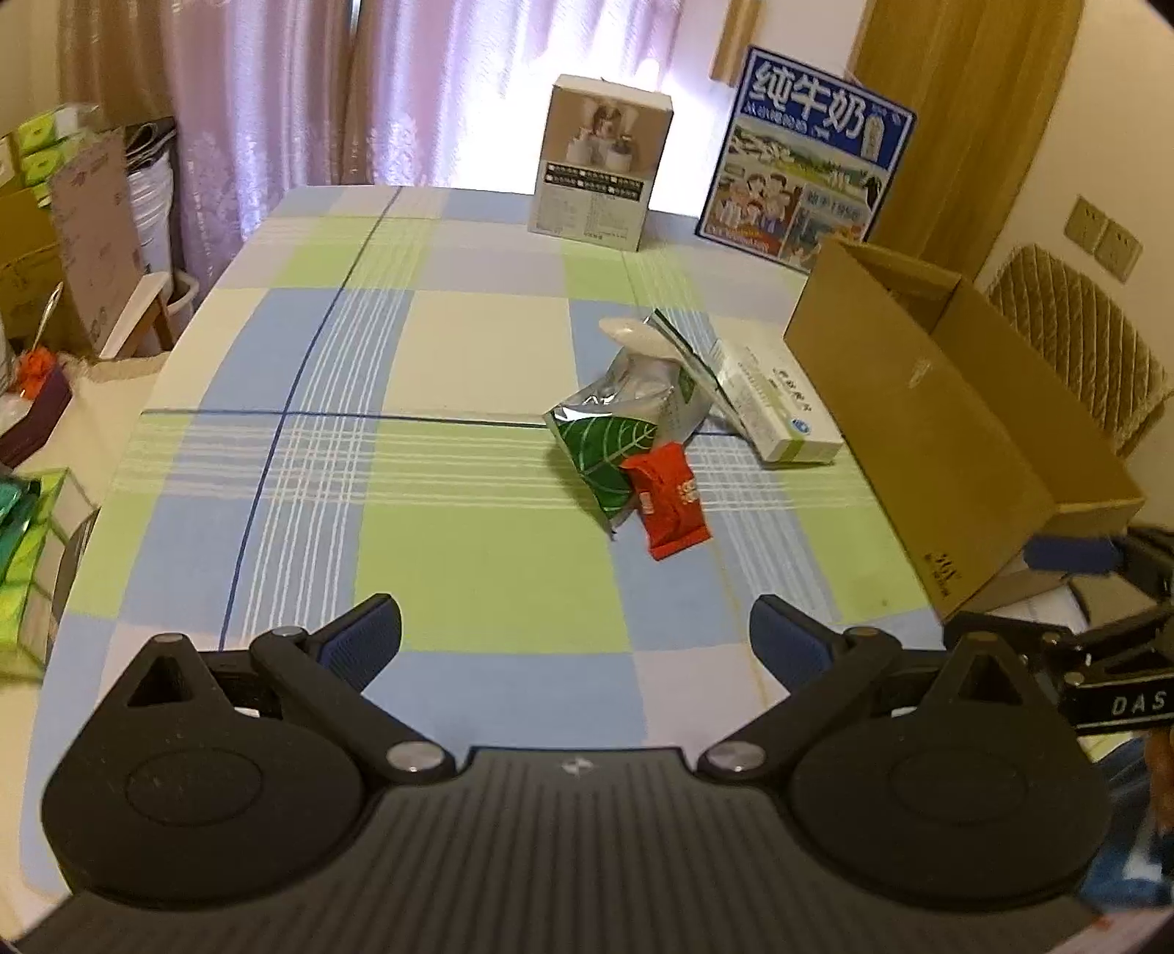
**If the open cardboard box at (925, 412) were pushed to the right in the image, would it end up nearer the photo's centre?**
no

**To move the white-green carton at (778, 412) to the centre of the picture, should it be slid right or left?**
left

